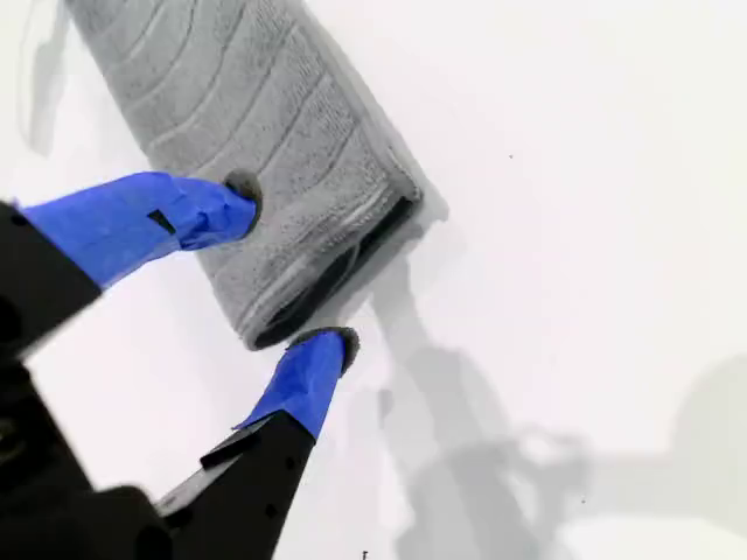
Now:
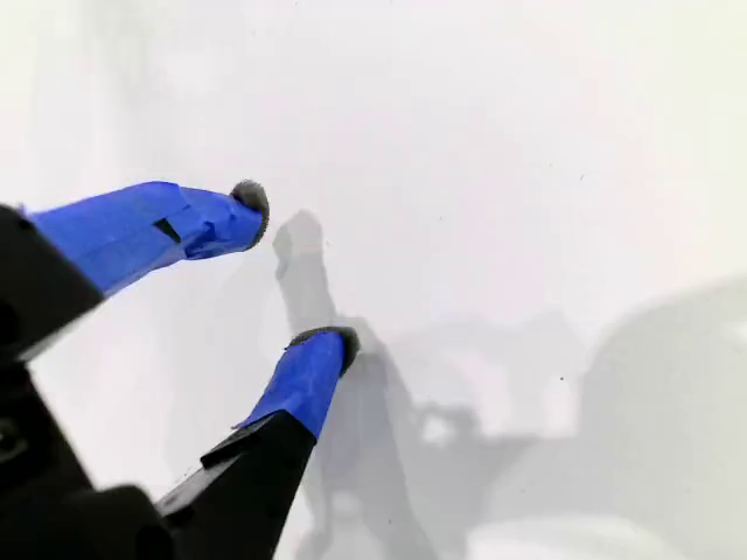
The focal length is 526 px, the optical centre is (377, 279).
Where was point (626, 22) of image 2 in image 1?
[528, 238]
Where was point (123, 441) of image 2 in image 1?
out of view
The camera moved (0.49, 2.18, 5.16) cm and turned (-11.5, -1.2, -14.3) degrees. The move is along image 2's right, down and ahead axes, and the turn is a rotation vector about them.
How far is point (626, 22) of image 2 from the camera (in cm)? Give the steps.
Same point in image 1: (528, 238)
Lens distortion: small
With the camera's turn undone = (528, 238) rotated by (11.5, 1.2, 14.3) degrees = (564, 171)
Disparity in y = 171 - 22 = 149 px
Pixels from centre = 171 - 279 = -108 px
Depth = (focal length × move down - pixels from centre × move ahead) / disparity = (526 × 2.18 - (-108) × 5.16) / 149 = (1146.68 - (-557.28)) / 149 = 1703.96 / 149 = 11.4 cm
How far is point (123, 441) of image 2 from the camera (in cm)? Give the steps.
Same point in image 1: out of view, so can't triangulate
Depth by eye ≈ 23.3 cm
